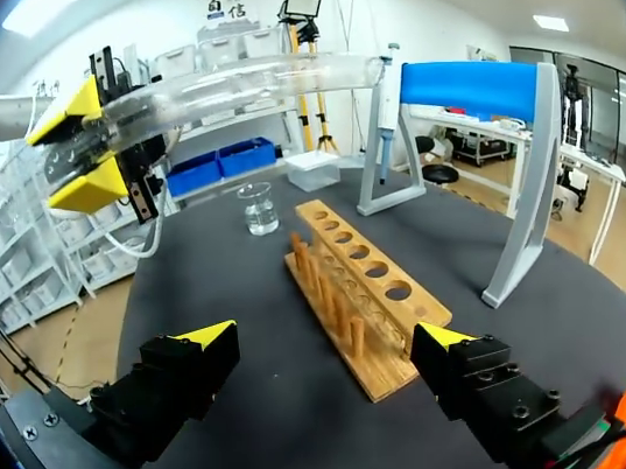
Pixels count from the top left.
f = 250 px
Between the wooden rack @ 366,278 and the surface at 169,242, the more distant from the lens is the surface at 169,242.
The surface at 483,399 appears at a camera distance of 5.2 centimeters.
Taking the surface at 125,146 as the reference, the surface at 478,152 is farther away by 234.3 centimeters.
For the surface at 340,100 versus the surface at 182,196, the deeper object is the surface at 340,100.
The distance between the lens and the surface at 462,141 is 260.6 centimeters.
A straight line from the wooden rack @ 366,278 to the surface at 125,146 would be 20.8 centimeters long.
